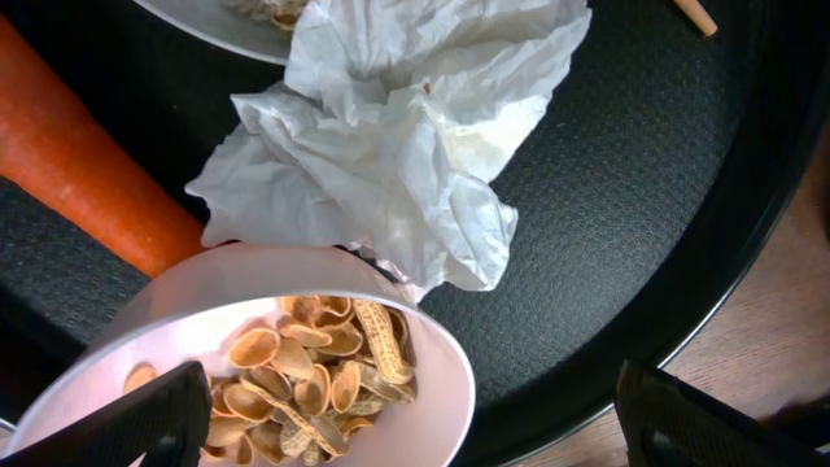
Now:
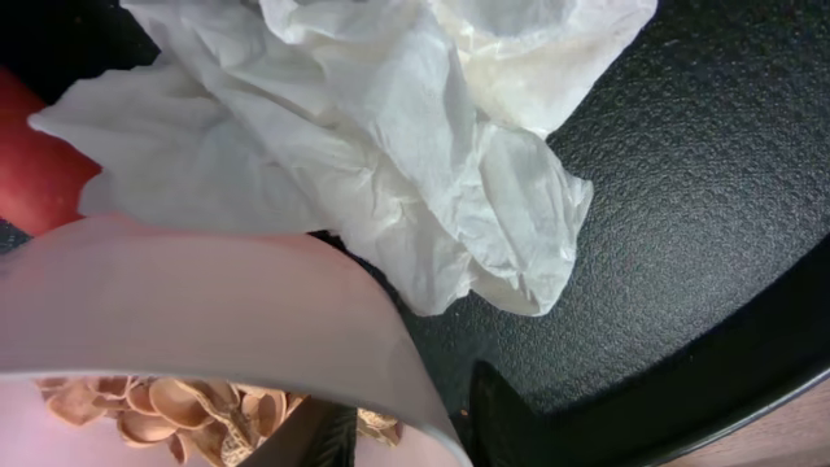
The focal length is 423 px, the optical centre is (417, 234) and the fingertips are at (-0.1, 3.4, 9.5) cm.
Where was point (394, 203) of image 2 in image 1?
[398, 222]
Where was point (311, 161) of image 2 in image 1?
[351, 195]
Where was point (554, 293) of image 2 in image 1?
[497, 276]
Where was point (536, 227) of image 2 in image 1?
[484, 235]
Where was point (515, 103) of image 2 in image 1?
[469, 161]
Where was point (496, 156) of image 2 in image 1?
[458, 192]
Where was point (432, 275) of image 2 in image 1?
[424, 266]
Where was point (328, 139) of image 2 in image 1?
[360, 182]
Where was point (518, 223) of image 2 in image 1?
[473, 232]
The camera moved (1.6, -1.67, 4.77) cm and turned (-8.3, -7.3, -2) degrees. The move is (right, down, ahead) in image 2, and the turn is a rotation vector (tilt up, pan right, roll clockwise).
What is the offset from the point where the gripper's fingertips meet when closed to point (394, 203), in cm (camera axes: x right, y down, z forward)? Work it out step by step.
Match in image 1: (398, 222)
Lens distortion: small
With the camera's turn undone = (398, 222) rotated by (8.3, 7.3, 2) degrees = (454, 160)
Shift in x = 454 − 394 = 60 px
Pixels from centre = 454 − 417 = 37 px
Depth = (focal length × move right − pixels from centre × move ahead) / shift = (423 × 1.6 − 37 × 4.77) / 60 = (676.8 − 176.49) / 60 = 500.31 / 60 = 8.3 cm
Right of the camera = (x − centre x) × depth / focal length = (394 − 417) × 8.3 / 423 = -0.5 cm
Down from the camera = (y − centre y) × depth / focal length = (203 − 234) × 8.3 / 423 = -0.6 cm
Offset = (right, down, depth) − fingertips = (-0.5, -0.6, 8.3) − (-0.1, 3.4, 9.5) = (-0.4, -4.0, -1.2) cm
If I closed now, would that point be between the fingertips? no
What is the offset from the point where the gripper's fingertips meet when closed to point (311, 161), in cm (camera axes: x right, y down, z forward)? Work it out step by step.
Match in image 1: (351, 195)
Lens distortion: small
With the camera's turn undone = (351, 195) rotated by (8.3, 7.3, 2) degrees = (407, 131)
Shift in x = 407 − 311 = 96 px
Pixels from centre = 407 − 417 = -10 px
Depth = (focal length × move right − pixels from centre × move ahead) / shift = (423 × 1.6 − (-10) × 4.77) / 96 = (676.8 − (-47.7)) / 96 = 724.5 / 96 = 7.5 cm
Right of the camera = (x − centre x) × depth / focal length = (311 − 417) × 7.5 / 423 = -1.9 cm
Down from the camera = (y − centre y) × depth / focal length = (161 − 234) × 7.5 / 423 = -1.3 cm
Offset = (right, down, depth) − fingertips = (-1.9, -1.3, 7.5) − (-0.1, 3.4, 9.5) = (-1.8, -4.7, -2.0) cm
If I closed now, would that point be between the fingertips? no
